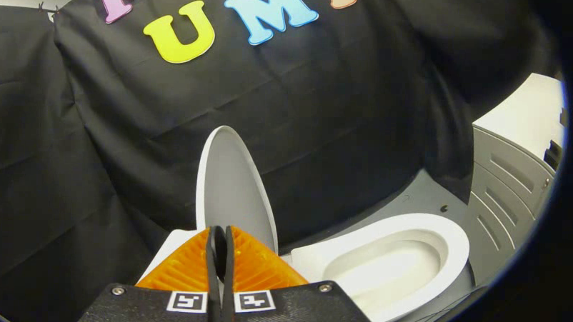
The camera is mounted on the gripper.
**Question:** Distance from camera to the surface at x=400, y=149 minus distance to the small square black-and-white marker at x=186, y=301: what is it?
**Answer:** 43.8 inches

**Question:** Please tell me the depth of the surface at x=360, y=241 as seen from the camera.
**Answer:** 21.2 inches

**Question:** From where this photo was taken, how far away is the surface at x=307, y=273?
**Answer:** 19.2 inches

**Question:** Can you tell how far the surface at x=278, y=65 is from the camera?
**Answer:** 35.9 inches

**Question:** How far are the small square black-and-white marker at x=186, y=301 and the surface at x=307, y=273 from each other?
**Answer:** 19.4 inches

